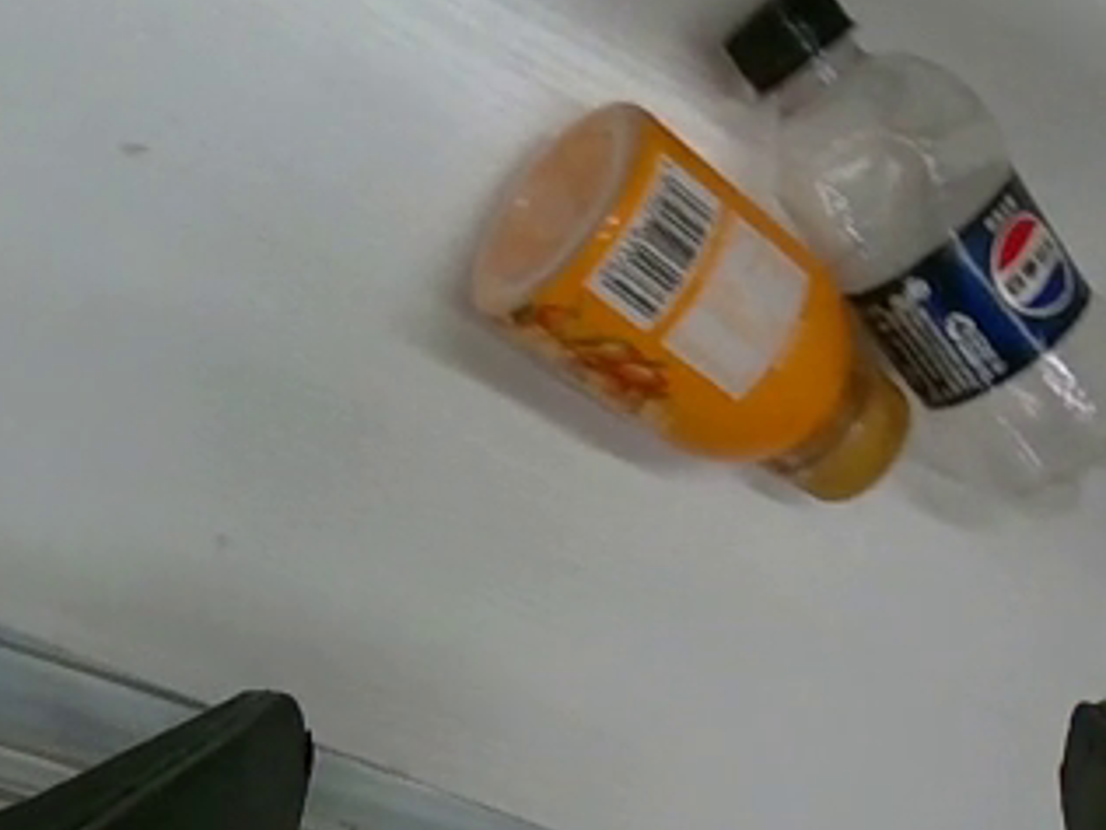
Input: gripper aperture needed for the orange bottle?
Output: 5.8 cm
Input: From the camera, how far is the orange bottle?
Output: 31.1 cm
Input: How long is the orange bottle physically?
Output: 12.2 cm
